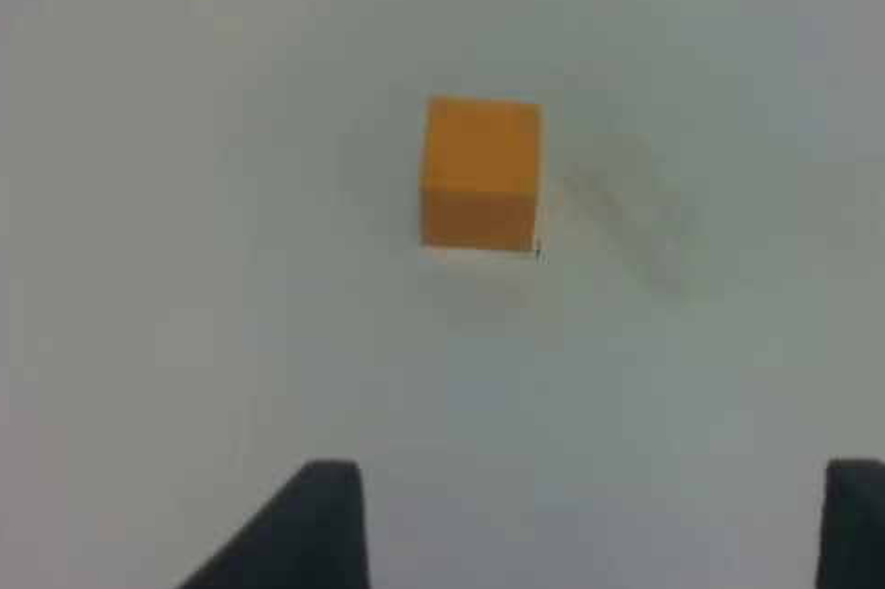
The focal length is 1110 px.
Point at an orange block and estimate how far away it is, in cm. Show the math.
Pixel: (480, 165)
Edges: (476, 246), (485, 101)
Apparent size = √((485 − 476)² + (246 − 101)²) = 145 px
True size ≈ 5.3 cm
Distance = focal length × true size ÷ apparent size = 1110 × 5.3 ÷ 145 = 40.6 cm
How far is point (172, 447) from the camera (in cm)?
36.8
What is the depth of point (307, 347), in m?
0.390
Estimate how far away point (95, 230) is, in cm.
41.1
